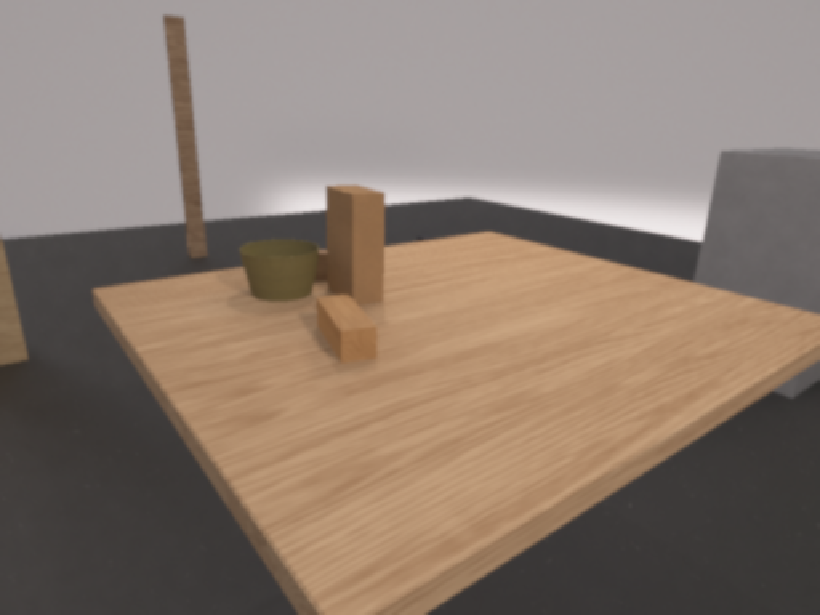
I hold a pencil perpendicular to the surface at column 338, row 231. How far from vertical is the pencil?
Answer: About 90 deg
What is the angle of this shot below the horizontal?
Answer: About 19 deg
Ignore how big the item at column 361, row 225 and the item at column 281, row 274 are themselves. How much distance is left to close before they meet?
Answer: About 1.3cm
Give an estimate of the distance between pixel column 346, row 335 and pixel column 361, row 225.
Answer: About 22.0cm
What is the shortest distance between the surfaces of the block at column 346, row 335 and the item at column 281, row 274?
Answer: About 10.3cm
